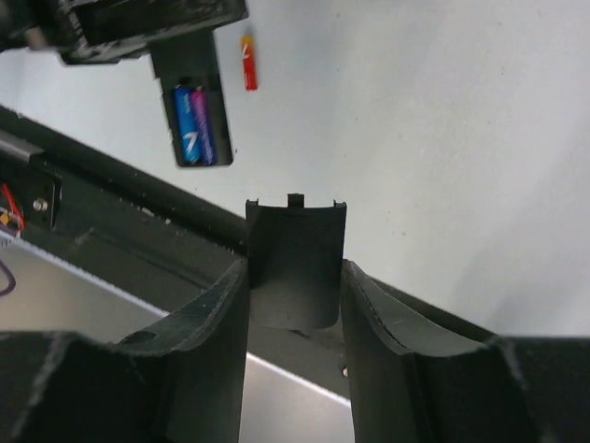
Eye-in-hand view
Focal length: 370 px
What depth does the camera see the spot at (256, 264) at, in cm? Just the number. 14.4
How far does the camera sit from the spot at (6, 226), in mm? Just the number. 454
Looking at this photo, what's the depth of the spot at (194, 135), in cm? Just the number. 22.3
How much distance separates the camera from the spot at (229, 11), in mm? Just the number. 186
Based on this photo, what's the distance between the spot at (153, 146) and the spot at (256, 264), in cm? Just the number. 27.5
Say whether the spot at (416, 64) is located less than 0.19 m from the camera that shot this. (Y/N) N
